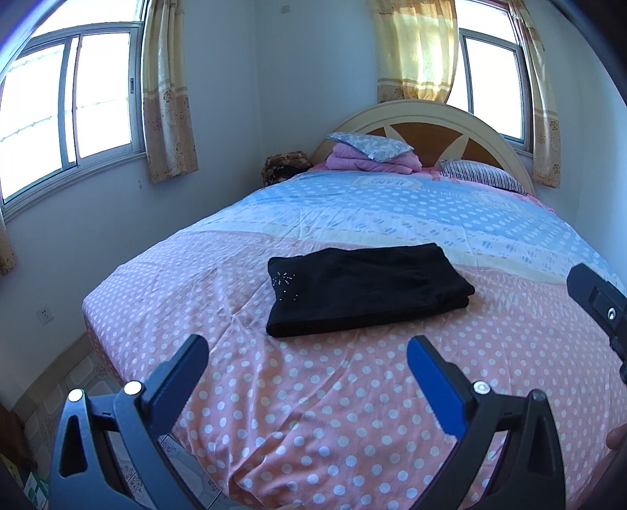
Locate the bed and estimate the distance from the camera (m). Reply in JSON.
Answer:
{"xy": [314, 412], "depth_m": 0.198}

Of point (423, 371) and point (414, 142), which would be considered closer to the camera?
point (423, 371)

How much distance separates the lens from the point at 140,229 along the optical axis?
1.16 m

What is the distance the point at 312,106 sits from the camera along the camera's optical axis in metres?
1.68

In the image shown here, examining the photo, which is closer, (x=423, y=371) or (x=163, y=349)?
(x=423, y=371)

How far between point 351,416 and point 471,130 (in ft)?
6.34

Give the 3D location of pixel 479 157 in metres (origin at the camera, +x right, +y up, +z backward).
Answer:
(1.281, 0.816, -1.298)

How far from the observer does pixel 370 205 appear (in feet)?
2.32

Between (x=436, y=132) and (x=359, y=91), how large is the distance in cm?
68.2

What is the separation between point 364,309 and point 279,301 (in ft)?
0.34

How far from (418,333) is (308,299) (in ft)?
0.49

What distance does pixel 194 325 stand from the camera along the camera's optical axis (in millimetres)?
306

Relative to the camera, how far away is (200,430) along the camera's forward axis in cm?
18.0

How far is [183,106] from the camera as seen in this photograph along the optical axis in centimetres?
109.8

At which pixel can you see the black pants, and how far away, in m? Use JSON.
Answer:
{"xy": [366, 288], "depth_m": 0.318}

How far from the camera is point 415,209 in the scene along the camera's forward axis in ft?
2.28

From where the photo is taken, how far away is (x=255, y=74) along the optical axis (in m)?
1.62

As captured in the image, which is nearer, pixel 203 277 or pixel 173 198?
pixel 203 277

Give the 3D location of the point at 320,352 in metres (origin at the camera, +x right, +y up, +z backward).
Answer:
(0.017, -0.096, -0.261)
